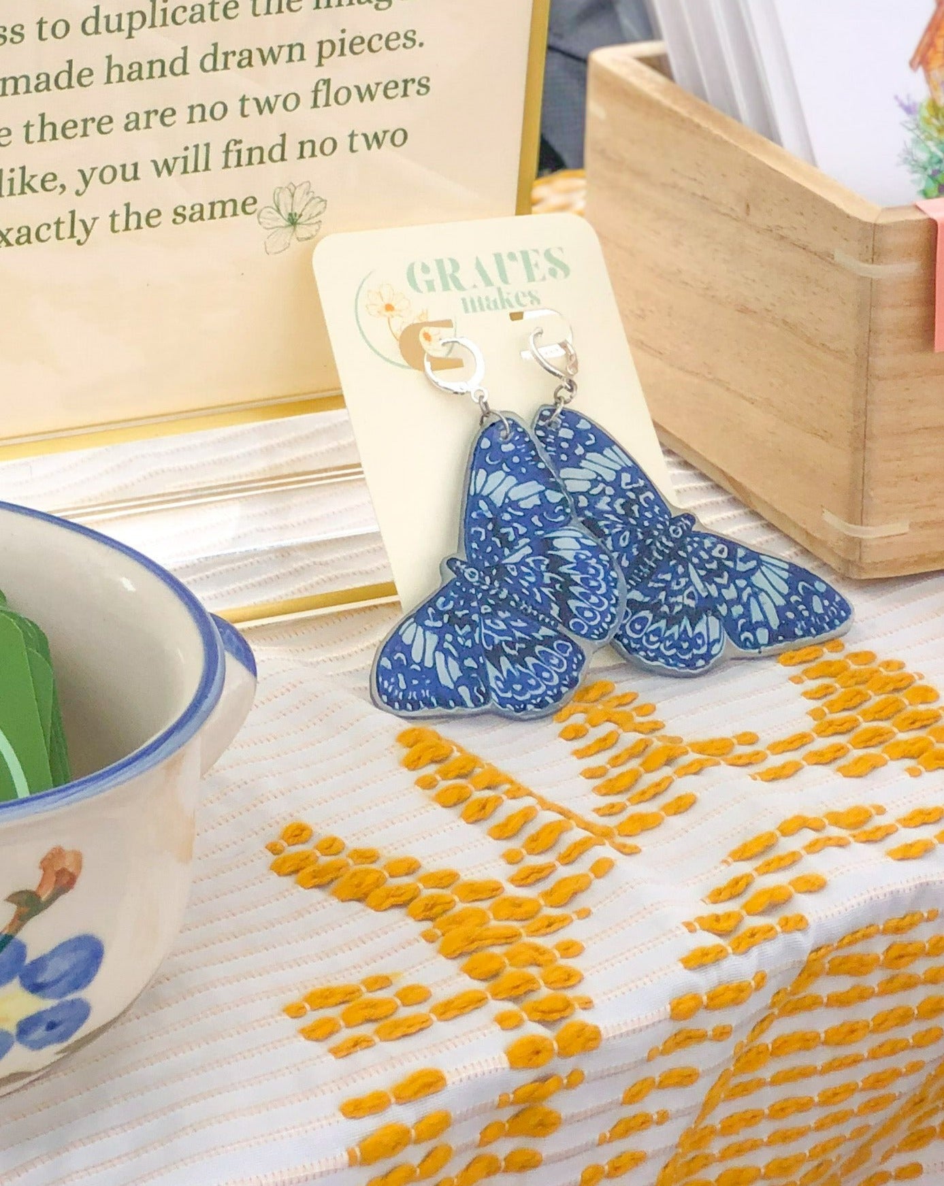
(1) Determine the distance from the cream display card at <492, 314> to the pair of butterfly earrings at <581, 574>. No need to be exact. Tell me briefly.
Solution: Best guess: 6cm.
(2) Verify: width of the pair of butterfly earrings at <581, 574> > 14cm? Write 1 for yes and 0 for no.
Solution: 0
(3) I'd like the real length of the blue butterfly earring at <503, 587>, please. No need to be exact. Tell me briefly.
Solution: About 7cm, I think.
